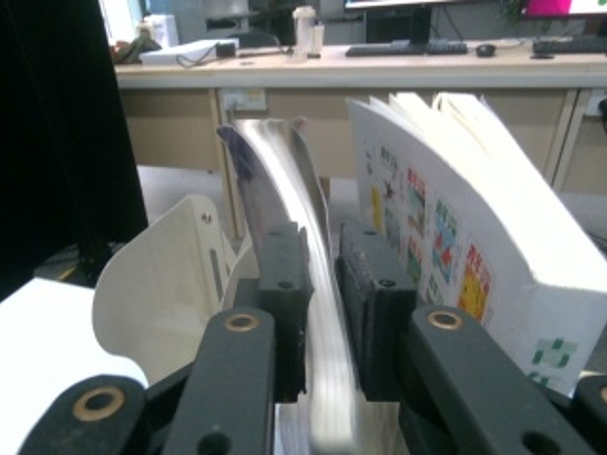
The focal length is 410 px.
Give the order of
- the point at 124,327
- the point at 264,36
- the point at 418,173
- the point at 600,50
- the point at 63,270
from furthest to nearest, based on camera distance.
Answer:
1. the point at 264,36
2. the point at 63,270
3. the point at 600,50
4. the point at 124,327
5. the point at 418,173

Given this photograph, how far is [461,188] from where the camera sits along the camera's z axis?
0.14 metres

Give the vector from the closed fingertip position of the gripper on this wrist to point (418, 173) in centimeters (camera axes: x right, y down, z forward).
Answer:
(4.7, -3.0, 7.0)

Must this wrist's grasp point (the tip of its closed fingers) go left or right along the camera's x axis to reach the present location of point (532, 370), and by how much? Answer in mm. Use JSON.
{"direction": "right", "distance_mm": 53}

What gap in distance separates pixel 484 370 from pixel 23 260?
1719mm

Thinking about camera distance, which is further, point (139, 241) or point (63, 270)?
point (63, 270)

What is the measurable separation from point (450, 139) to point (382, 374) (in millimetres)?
123

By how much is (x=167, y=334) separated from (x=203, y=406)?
318mm

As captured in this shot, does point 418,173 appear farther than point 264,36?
No

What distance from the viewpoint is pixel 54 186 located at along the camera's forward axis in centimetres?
141.7

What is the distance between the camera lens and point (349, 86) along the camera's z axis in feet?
4.60

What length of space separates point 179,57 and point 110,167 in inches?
21.09

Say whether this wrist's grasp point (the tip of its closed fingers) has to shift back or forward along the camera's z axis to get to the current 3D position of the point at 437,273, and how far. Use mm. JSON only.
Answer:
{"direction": "forward", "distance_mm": 62}

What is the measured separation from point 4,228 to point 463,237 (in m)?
1.59

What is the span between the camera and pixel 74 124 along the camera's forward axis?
1337 millimetres

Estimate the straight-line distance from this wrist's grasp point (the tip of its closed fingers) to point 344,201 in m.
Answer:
2.11

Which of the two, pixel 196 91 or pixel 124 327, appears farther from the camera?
pixel 196 91

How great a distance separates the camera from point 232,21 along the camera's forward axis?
14.254 feet

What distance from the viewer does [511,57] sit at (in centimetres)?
136.0

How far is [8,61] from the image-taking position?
1.19 m

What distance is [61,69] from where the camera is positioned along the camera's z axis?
49.05 inches

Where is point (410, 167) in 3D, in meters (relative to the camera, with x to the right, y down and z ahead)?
(0.049, -0.027, 0.191)

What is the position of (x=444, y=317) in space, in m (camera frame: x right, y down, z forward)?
(0.024, 0.016, 0.072)

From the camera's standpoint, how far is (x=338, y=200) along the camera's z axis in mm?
2225

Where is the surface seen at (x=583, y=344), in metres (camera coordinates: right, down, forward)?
(0.064, 0.027, 0.097)

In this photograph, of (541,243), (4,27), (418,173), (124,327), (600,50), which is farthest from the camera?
(600,50)

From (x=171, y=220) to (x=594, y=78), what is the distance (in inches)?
53.51
